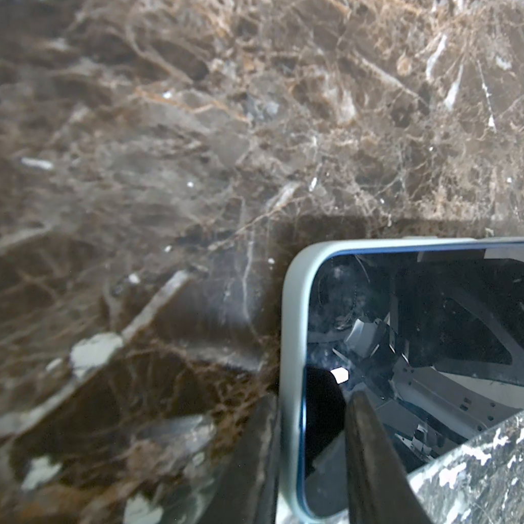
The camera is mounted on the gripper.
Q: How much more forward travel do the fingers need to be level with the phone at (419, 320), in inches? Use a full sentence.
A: Looking down the gripper's axis, the fingertips are behind the phone at (419, 320) by 1 inch.
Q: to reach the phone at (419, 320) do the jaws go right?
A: Yep
